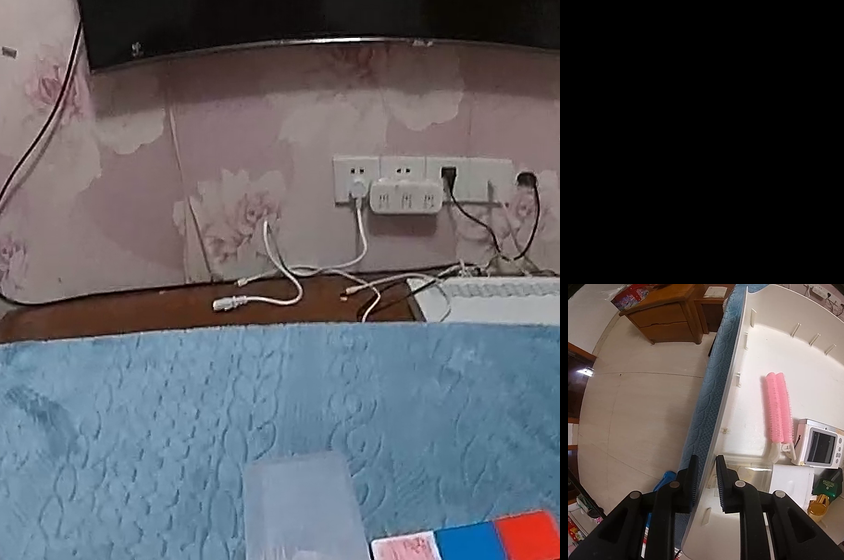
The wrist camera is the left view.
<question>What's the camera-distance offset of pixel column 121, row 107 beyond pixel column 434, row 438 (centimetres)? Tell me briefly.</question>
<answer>76.8 centimeters, approximately.</answer>
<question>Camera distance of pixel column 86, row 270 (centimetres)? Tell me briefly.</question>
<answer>About 116.7 centimeters from the camera.</answer>
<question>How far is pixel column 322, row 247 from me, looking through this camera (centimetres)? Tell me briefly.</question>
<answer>Roughly 112.6 centimeters from the viewpoint.</answer>
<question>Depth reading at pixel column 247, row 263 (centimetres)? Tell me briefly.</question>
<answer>It's roughly 114.8 centimeters from the lens.</answer>
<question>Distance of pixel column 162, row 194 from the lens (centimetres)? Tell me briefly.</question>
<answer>Somewhere near 109.2 centimeters.</answer>
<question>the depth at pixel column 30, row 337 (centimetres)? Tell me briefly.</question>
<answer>Pixel column 30, row 337 sits about 108.1 centimeters away.</answer>
